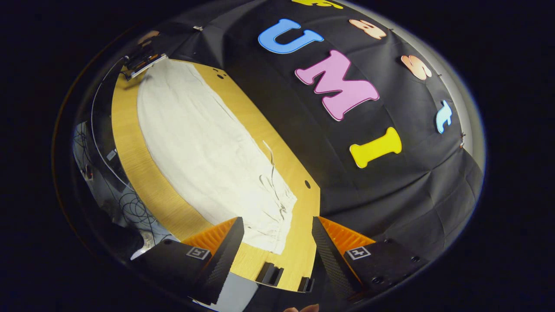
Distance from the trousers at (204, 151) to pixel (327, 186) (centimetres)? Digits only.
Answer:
78.4
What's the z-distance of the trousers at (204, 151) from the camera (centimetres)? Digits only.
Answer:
31.2
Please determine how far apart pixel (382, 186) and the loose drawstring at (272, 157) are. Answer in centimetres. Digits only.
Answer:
75.9
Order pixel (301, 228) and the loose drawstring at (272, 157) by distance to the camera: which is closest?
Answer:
pixel (301, 228)
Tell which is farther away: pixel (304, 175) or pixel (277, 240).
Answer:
pixel (304, 175)
